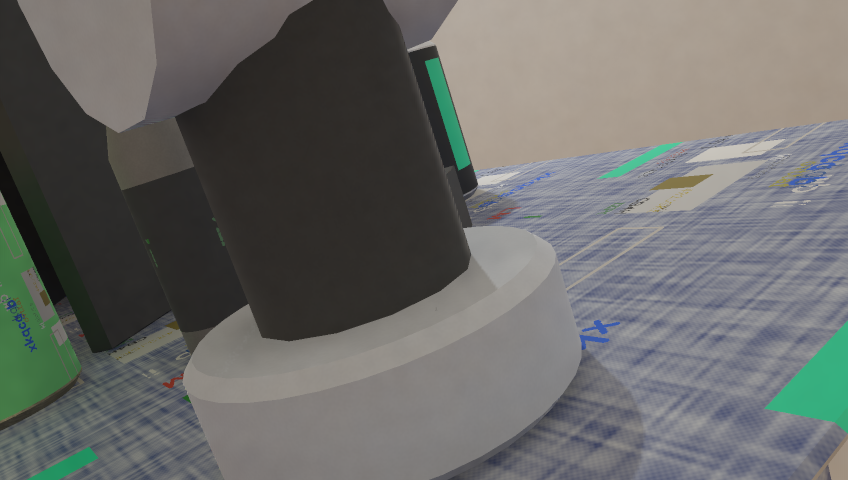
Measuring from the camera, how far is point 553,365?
165 mm

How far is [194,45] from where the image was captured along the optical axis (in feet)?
0.45

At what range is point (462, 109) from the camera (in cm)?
301.0

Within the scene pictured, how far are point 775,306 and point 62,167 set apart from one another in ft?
1.13

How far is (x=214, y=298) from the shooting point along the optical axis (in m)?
0.29

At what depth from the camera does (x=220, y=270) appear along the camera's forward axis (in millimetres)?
291

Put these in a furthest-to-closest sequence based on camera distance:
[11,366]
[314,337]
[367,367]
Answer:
[11,366] → [314,337] → [367,367]

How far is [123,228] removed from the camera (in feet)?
1.30

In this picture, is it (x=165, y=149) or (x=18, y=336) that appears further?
(x=18, y=336)

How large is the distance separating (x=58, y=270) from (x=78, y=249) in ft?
0.05

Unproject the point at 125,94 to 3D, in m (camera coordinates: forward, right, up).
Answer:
(0.150, -0.065, 0.032)

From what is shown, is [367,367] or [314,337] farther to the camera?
[314,337]

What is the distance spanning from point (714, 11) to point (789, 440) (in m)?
2.63

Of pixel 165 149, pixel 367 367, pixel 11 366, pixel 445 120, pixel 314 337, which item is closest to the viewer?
pixel 367 367

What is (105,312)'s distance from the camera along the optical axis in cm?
37.0

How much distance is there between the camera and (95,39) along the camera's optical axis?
5.93 inches

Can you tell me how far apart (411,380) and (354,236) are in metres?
0.04

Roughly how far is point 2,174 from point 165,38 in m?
0.55

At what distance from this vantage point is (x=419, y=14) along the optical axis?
7.20 inches

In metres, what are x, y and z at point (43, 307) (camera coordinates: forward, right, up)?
(0.320, -0.177, -0.031)

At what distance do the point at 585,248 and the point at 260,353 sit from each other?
0.526 ft

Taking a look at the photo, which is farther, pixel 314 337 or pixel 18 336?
pixel 18 336

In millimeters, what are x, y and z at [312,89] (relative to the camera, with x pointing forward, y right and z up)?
(153, -25, 33)
